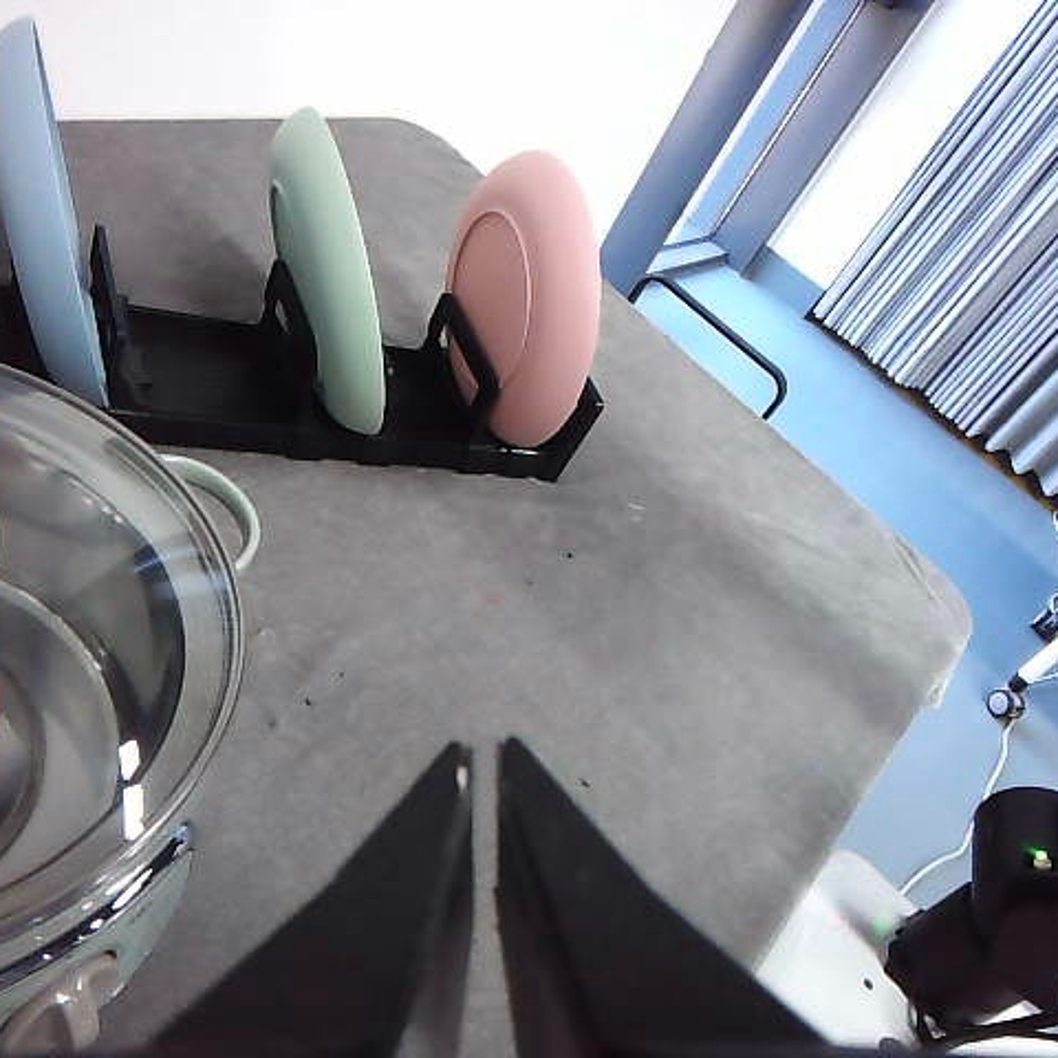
- Does the left half of the photo contain more or less of the lid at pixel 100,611 than the right half?
= more
- Suppose the image is mirrored so that its left and right trade places. Is the green plate at pixel 320,241 then on the right or left side?
= right
- If this photo were rotated 180 degrees, would the lid end up right of centre?
= yes
